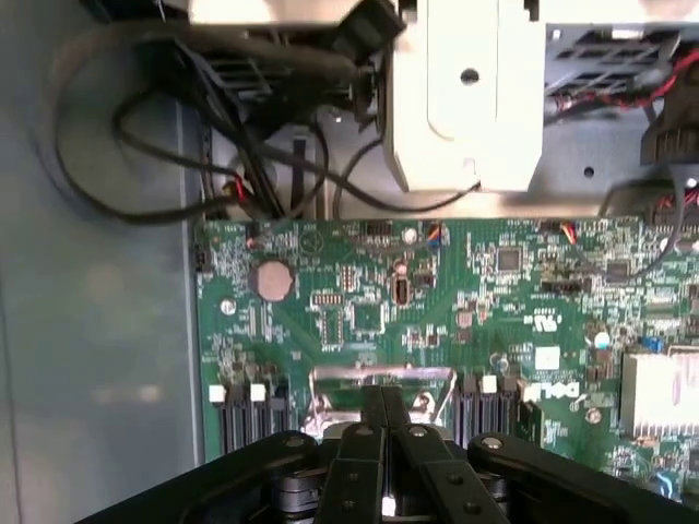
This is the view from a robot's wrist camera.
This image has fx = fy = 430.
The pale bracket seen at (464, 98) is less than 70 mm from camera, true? no
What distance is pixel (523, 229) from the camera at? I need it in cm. 22.4 cm
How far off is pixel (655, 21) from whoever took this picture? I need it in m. 0.139 m
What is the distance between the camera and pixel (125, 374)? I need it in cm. 15.2 cm
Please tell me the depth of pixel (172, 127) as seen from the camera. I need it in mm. 200 mm
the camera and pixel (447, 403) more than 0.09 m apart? yes
